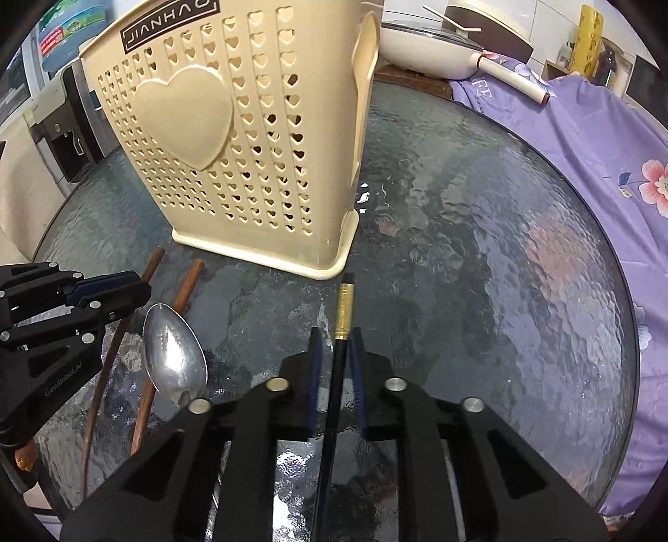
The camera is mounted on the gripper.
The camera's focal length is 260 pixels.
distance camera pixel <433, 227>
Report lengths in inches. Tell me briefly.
From where the picture was taken, pixel <433, 227> is about 7.1 inches away.
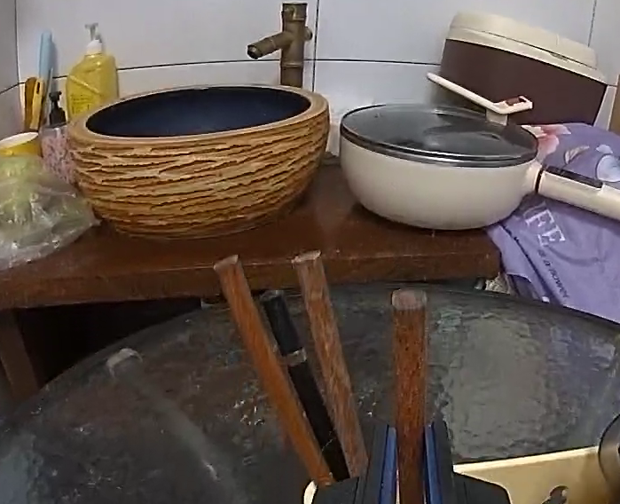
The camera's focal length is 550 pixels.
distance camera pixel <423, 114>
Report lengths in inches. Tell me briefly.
From where the picture was taken, pixel <423, 114> is about 31.2 inches away.
